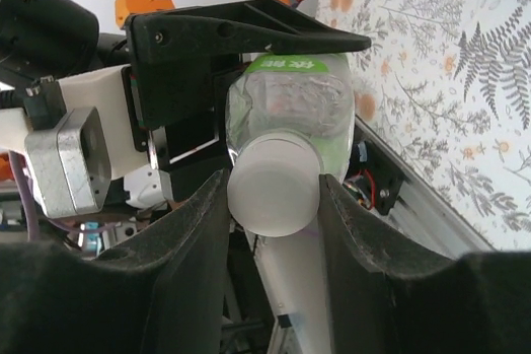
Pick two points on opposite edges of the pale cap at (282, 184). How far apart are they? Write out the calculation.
True size ≈ 3.0 cm
Edge pixels: (228, 183), (318, 186)
Size in the image = sqrt((318 - 228)^2 + (186 - 183)^2) = 90 px
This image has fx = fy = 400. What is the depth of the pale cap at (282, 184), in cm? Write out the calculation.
Depth = focal length * true size / size in the image = 400 * 3.0 / 90 = 13.3 cm
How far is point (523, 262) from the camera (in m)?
0.034
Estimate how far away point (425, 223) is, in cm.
46.2
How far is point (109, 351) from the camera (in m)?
0.050
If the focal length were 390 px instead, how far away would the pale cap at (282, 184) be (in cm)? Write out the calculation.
Depth = focal length * true size / size in the image = 390 * 3.0 / 90 = 13.0 cm
